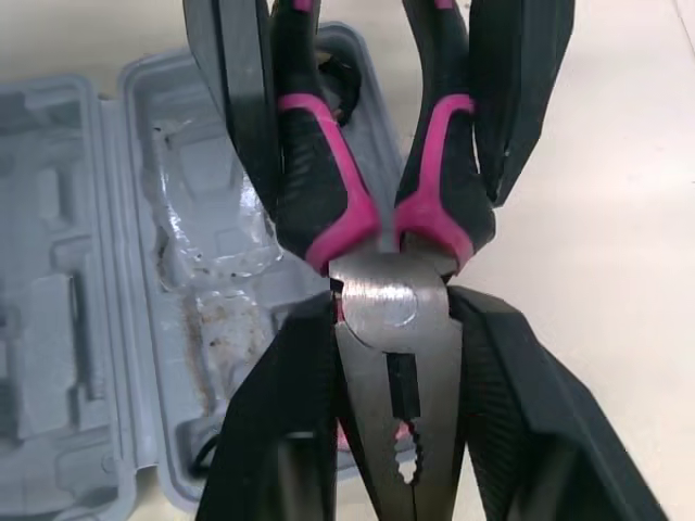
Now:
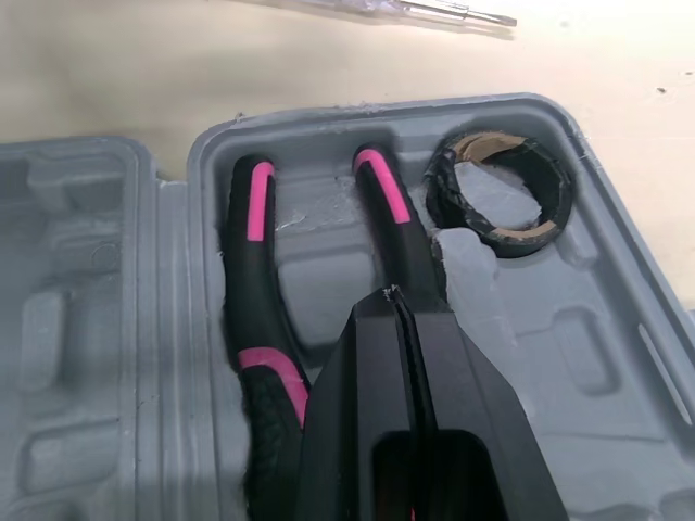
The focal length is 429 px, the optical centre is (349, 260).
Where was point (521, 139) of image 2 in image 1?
[332, 54]
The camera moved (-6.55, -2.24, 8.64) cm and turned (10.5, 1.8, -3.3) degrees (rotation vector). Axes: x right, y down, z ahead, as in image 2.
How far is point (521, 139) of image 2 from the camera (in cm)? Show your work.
In image 1: (332, 54)
Lens distortion: small
Corrected for the turn = (332, 54) rotated by (-10.5, -1.8, 3.3) degrees = (329, 143)
Disparity in x = 329 - 521 = -192 px
Pixels from centre = 329 - 349 = -20 px
Depth = (focal length * move right - pixels from centre * move ahead) / disparity = (429 * (-6.55) - (-20) * 8.64) / (-192) = (-2809.95 - (-172.8)) / (-192) = -2637.15 / (-192) = 13.7 cm
